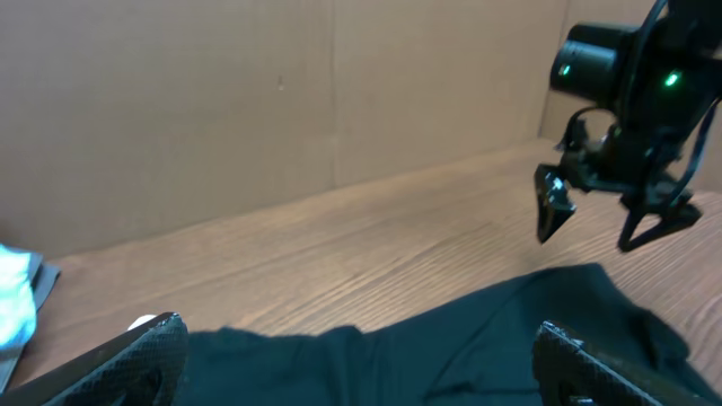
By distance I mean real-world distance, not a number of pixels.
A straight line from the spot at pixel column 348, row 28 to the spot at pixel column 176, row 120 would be 32 cm long.
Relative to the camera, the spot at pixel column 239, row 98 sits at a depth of 57 cm.
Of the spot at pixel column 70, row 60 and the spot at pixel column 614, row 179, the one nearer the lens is the spot at pixel column 614, row 179.
